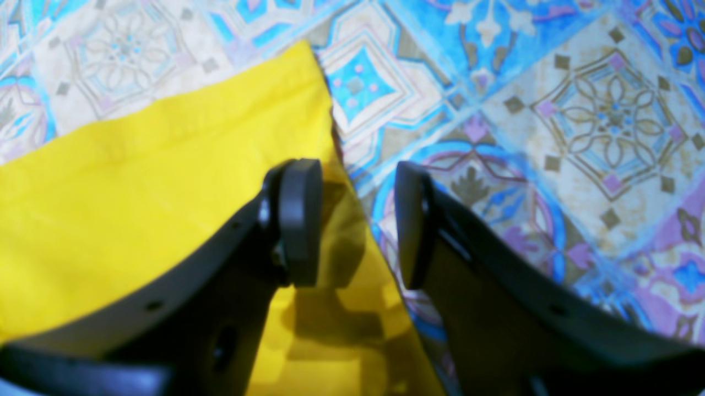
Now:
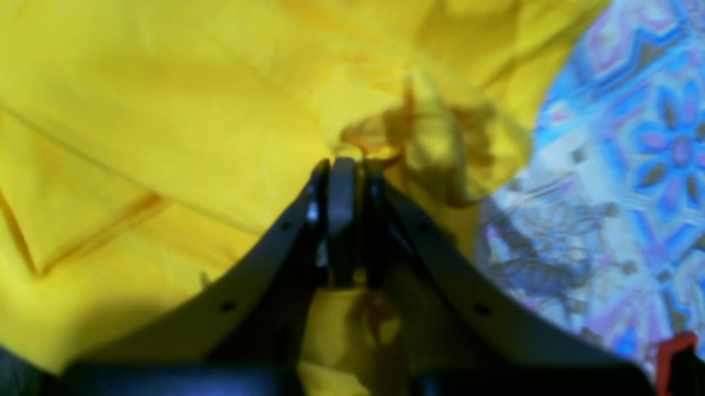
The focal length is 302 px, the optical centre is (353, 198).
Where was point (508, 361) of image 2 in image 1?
on the gripper
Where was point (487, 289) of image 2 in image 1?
on the gripper
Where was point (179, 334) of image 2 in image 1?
on the gripper
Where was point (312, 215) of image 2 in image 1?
on the gripper
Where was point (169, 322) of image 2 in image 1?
on the gripper
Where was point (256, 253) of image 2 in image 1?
on the gripper
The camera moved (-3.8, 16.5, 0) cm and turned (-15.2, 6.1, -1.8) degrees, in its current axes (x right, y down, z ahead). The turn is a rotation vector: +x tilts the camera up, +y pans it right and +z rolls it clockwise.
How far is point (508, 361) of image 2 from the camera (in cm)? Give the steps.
Same point in image 1: it moves with the camera, so can't triangulate
Depth by eye ≈ 4.5 cm
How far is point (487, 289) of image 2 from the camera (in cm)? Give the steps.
Same point in image 1: it moves with the camera, so can't triangulate
Depth by eye ≈ 6.1 cm
